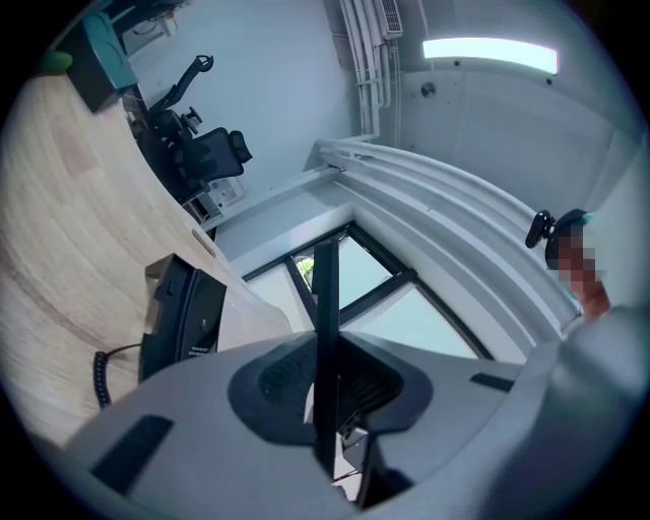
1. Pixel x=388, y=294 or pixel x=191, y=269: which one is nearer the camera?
pixel x=191, y=269
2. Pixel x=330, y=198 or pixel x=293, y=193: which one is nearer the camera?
pixel x=330, y=198
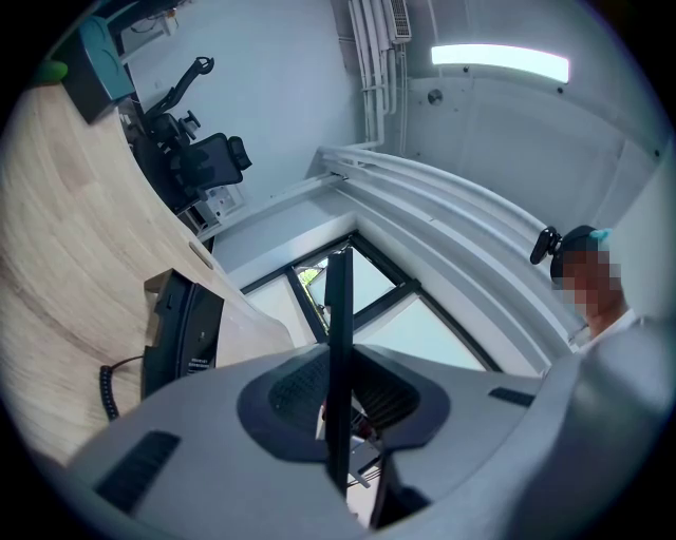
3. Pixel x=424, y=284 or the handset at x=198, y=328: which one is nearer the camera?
handset at x=198, y=328
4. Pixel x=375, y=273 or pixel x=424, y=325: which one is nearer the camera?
pixel x=424, y=325
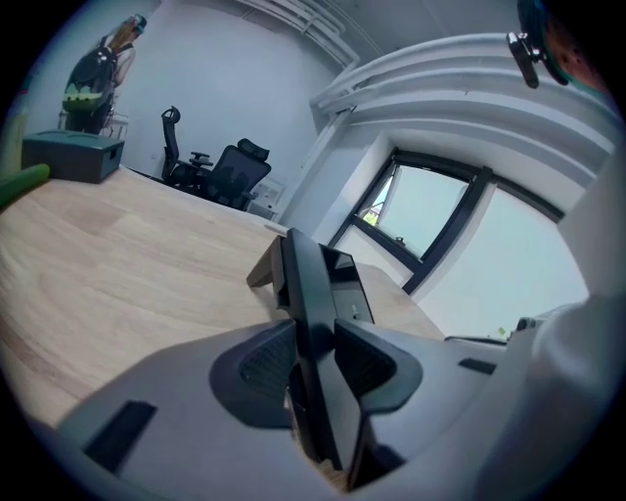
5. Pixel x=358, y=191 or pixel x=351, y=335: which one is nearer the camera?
pixel x=351, y=335
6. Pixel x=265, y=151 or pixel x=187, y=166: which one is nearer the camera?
pixel x=187, y=166
